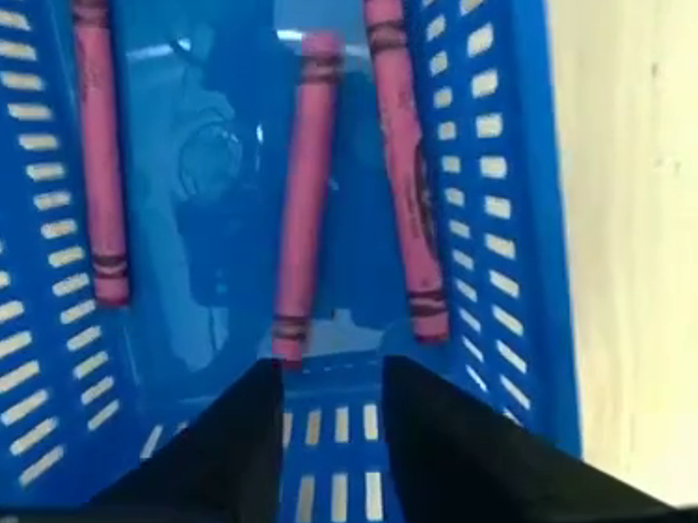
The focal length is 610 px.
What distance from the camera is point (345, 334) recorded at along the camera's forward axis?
0.155m

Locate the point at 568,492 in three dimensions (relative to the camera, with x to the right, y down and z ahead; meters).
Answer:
(0.022, 0.023, 0.063)

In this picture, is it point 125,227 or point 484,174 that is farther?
point 125,227

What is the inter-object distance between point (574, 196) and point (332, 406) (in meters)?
0.076

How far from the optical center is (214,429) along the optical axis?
7.4 cm

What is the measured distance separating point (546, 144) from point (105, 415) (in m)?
0.120

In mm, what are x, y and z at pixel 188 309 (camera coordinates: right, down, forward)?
(-42, 13, 155)

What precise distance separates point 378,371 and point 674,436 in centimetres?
7.4

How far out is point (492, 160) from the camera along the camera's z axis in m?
0.107

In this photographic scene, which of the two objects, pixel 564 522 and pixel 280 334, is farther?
pixel 280 334

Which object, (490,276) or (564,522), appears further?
(490,276)

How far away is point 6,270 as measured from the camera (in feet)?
0.395

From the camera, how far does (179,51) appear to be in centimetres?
14.3

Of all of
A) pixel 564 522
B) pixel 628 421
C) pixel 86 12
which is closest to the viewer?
pixel 564 522

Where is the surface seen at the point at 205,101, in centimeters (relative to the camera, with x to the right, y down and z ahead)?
(-3.5, -3.9, 14.5)

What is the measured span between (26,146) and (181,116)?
36mm

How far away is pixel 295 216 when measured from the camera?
142 mm

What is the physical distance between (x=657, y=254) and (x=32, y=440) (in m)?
0.147

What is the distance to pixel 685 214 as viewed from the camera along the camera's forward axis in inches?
5.77

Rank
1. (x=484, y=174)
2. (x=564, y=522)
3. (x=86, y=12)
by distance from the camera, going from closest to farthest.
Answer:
(x=564, y=522) < (x=484, y=174) < (x=86, y=12)

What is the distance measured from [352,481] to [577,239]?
77 millimetres

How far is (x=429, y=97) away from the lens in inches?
5.40

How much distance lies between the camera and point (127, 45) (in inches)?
5.62
